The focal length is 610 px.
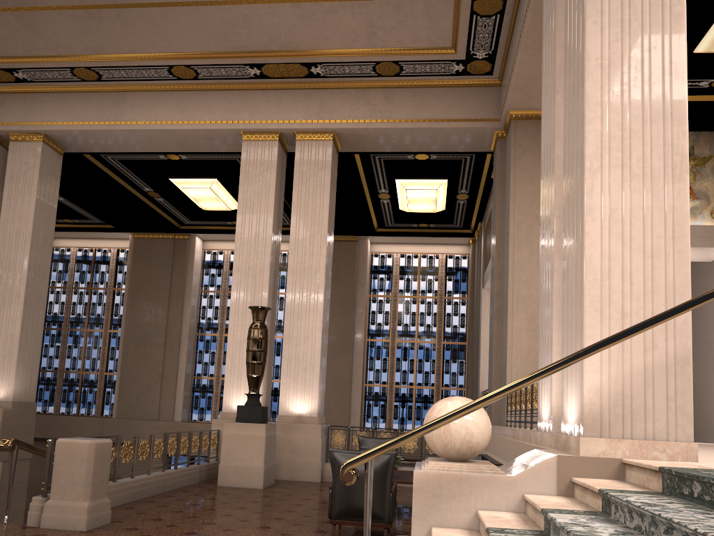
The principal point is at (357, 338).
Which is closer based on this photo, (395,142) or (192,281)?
(395,142)

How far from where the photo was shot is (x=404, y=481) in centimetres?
703

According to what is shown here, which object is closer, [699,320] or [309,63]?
[309,63]

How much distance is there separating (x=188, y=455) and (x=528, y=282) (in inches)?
236

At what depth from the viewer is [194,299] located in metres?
18.7

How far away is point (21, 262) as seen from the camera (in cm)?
1182

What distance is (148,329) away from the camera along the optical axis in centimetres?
1845

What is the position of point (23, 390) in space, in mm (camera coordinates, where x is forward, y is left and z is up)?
(11797, 6407, -996)

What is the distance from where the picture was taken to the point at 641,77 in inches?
172

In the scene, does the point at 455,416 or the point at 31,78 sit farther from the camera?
the point at 31,78

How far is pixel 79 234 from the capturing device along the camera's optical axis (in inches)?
764

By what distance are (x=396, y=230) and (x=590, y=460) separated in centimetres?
1424

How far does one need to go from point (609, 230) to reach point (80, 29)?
9.81 meters

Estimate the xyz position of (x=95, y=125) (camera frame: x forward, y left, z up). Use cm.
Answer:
(1183, 504, 409)

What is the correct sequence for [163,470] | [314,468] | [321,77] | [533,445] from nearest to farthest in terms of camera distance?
[533,445], [163,470], [314,468], [321,77]

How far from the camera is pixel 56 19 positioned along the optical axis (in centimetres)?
1003

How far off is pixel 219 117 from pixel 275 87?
3.90ft

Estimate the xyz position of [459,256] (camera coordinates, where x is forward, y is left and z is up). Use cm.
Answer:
(1832, -305, 245)

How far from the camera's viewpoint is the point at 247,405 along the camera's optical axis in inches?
373

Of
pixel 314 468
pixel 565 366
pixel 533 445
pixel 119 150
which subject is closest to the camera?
pixel 565 366

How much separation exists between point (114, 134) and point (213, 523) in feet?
29.0

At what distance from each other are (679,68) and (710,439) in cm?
1290

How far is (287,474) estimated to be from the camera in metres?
10.4
